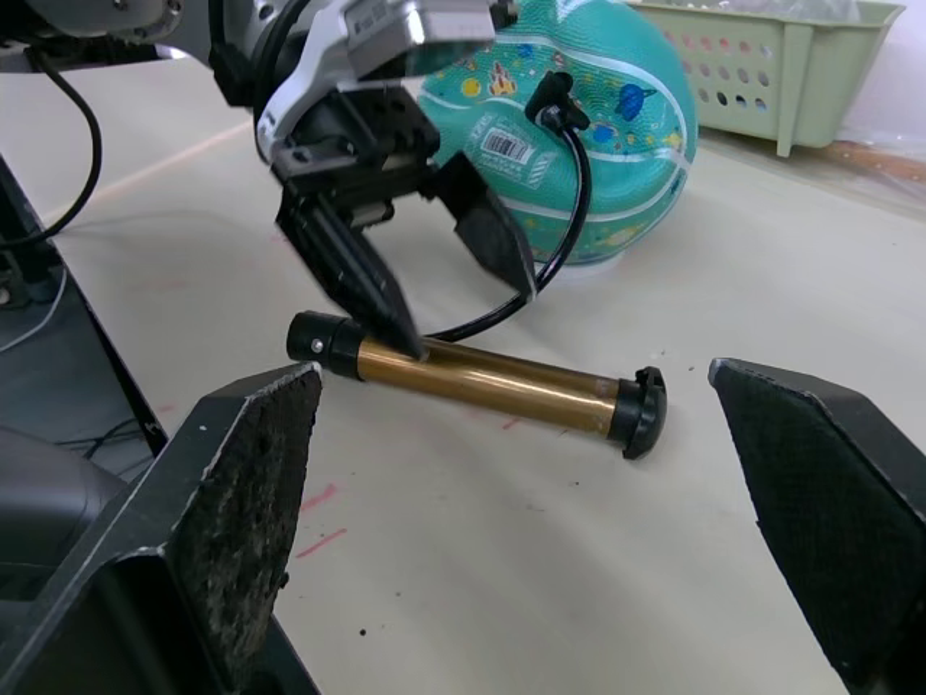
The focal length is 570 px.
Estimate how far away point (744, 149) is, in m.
0.570
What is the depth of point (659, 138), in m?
0.302
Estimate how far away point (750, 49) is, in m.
0.514
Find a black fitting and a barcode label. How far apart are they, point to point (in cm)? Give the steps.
Black fitting: pixel (638, 420), depth ≈ 25.3 cm
Barcode label: pixel (499, 144), depth ≈ 32.0 cm
Difference in the image plane ≈ 15.8 cm
Depth difference = 32.0 - 25.3 = 6.7 cm
Distance = √(difference in the image plane² + depth difference²) = √(15.8² + 6.7²) = 17.2 cm
